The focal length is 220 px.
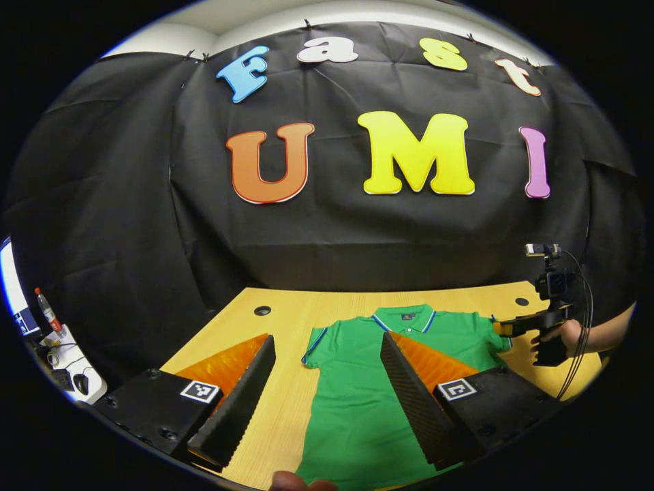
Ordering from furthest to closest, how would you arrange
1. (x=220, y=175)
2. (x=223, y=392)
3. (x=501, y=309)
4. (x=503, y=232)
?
(x=220, y=175) → (x=503, y=232) → (x=501, y=309) → (x=223, y=392)

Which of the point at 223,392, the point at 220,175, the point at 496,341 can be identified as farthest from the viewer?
the point at 220,175

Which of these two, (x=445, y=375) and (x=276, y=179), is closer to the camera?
(x=445, y=375)

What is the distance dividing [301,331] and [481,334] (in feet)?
1.46

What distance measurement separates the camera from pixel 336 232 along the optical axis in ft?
2.12

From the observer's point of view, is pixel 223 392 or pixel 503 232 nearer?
pixel 223 392

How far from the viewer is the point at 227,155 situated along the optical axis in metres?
0.65

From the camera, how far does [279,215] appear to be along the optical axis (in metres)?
0.66

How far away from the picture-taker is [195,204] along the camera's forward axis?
644 millimetres

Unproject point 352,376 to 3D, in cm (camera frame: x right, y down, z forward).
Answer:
(4.7, 27.8, 33.6)

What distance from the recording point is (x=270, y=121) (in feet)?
1.96

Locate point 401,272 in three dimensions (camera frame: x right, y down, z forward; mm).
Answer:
(233, 95, 648)

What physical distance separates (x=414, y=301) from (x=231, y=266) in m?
0.64

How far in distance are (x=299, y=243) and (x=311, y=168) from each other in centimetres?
26.4

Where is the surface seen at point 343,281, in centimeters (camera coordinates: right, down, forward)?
(5.4, 13.1, 69.1)

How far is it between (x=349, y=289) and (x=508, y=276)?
597 mm

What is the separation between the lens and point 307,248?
2.220ft

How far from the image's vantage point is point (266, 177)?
0.65m

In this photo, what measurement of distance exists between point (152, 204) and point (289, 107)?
586 mm

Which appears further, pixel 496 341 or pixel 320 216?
pixel 320 216

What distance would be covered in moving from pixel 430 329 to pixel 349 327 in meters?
0.20

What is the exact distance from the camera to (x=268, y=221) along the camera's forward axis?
26.36 inches

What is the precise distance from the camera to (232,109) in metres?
0.59
